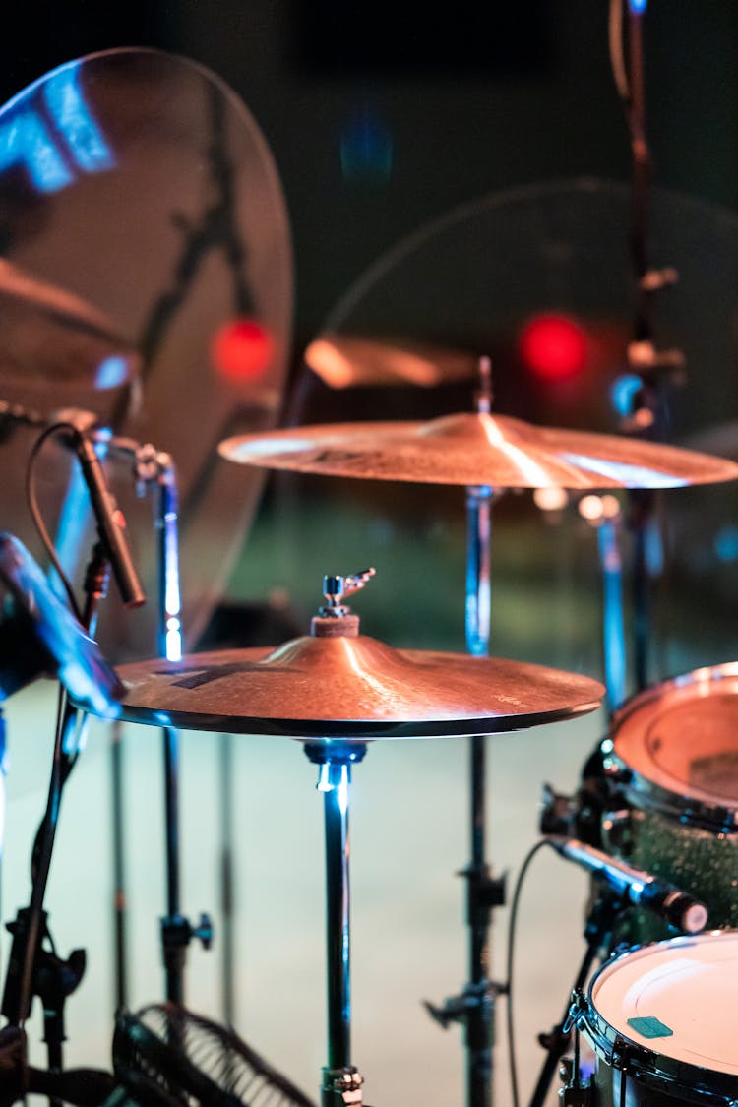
Not the length, the width: how wide is the microphone located at x=108, y=522? Round it. Write numbers in words.
Answer: two centimetres
How long is the microphone located at x=108, y=522 please? Round it. Write numbers in words.
Answer: fifteen centimetres
How much distance separates the camera from the chrome cymbal stand tube located at x=169, y=648? Round it. Write numbers in words.
Answer: one hundred sixty-two centimetres
Range to the microphone located at x=108, y=522? Round it. Write numbers in words.
Answer: one hundred thirty-nine centimetres
